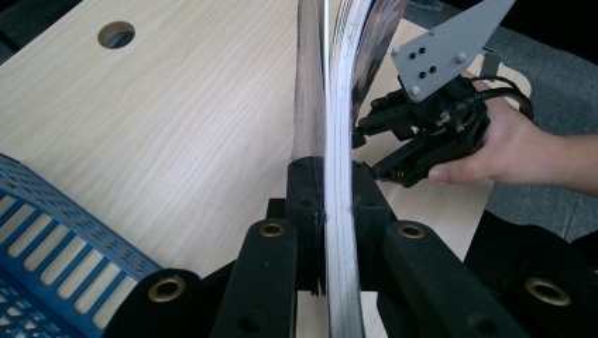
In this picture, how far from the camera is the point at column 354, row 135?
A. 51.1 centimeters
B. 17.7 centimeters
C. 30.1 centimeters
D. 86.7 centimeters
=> C
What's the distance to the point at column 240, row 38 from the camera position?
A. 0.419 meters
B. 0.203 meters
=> A
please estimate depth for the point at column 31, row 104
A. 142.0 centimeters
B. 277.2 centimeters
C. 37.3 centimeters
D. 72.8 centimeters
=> C
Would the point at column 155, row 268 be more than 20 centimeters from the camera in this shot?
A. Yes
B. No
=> A
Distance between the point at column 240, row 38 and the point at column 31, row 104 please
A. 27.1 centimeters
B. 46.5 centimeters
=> A
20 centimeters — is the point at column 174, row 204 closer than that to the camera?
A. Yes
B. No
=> B
